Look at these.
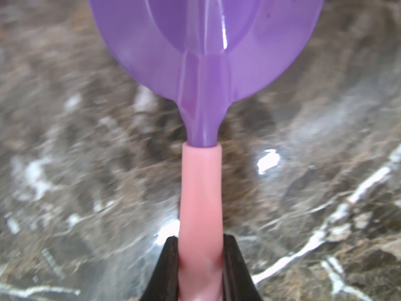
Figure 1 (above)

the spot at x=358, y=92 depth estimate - 7.7 centimeters
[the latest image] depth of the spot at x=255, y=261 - 11.2 centimeters
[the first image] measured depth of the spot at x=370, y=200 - 9.2 centimeters
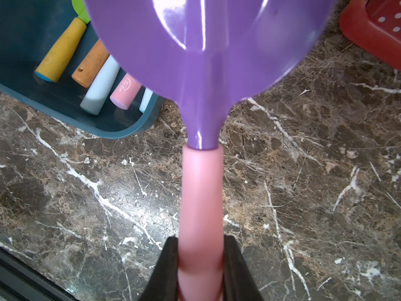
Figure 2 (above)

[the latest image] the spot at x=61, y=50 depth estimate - 24.7 centimeters
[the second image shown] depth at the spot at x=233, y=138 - 26.0 centimeters
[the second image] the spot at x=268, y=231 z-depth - 25.4 centimeters
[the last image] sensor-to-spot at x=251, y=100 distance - 25.9 centimeters
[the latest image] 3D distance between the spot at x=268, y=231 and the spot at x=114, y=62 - 32.9 centimeters
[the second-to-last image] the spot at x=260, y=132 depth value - 8.6 centimeters
